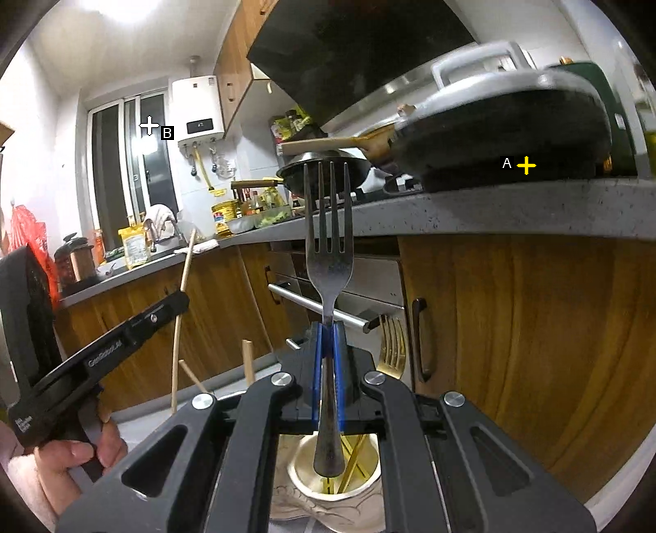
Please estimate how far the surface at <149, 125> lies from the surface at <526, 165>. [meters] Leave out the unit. 2.295
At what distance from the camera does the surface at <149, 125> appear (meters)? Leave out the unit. 1.417
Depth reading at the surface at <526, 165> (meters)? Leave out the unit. 0.146
